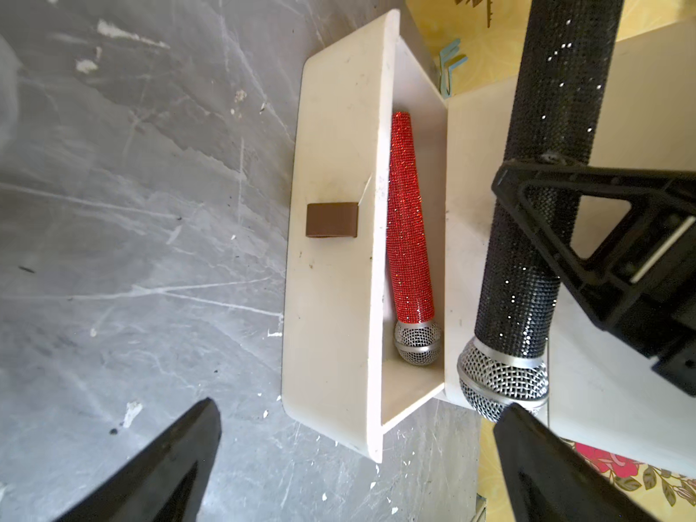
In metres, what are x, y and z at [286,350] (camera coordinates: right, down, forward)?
(-0.044, 0.060, 0.210)

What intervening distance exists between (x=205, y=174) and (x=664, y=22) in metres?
0.591

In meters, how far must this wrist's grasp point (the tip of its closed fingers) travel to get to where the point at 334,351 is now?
0.082

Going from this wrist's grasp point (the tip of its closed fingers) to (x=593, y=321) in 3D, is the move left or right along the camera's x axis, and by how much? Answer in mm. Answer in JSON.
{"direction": "right", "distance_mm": 100}

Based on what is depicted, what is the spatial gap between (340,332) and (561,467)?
0.121 metres

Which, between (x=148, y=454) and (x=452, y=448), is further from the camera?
(x=452, y=448)

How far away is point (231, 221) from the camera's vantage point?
0.593 ft

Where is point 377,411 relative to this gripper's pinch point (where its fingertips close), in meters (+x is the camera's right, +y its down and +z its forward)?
(0.015, 0.033, 0.073)

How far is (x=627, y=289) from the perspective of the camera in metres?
0.107

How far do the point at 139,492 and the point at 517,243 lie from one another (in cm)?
17.2

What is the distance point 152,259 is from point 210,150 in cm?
6.6

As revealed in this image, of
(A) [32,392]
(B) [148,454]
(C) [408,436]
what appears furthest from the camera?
(C) [408,436]

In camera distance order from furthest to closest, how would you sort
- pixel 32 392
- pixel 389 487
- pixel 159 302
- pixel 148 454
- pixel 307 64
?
pixel 389 487 > pixel 307 64 > pixel 159 302 > pixel 32 392 > pixel 148 454

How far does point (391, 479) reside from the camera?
0.339m

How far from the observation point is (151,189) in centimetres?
14.7

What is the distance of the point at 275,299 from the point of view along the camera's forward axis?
20.9 centimetres

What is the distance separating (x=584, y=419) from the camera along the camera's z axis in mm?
201

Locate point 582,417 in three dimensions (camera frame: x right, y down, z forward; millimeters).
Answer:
(162, 101, 201)

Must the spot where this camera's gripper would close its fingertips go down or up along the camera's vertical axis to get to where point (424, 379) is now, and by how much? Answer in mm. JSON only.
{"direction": "down", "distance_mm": 50}

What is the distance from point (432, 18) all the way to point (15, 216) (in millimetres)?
489

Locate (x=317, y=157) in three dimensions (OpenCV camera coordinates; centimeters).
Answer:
(-2.1, -6.7, 20.1)

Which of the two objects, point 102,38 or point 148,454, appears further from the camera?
point 102,38

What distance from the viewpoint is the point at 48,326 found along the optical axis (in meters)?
0.120

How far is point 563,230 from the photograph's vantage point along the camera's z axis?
0.138 meters

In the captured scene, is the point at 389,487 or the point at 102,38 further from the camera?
the point at 389,487

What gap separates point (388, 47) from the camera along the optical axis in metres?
0.177

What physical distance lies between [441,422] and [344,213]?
42.0 cm
